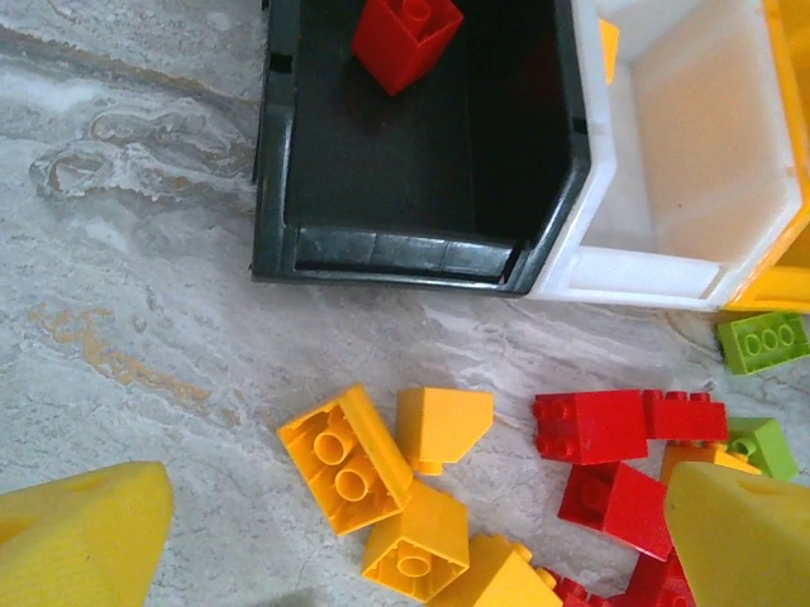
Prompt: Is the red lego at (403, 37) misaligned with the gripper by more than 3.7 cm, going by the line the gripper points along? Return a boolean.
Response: true

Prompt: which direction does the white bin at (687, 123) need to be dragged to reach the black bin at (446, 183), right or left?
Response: left

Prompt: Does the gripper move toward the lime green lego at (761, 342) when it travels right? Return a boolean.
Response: true

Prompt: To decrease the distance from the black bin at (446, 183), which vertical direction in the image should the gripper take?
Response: up

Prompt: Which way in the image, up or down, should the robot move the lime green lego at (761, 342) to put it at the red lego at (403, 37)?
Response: up

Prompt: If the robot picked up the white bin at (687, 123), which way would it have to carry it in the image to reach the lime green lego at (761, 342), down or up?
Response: down

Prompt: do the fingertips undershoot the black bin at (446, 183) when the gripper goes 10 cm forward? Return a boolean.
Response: true

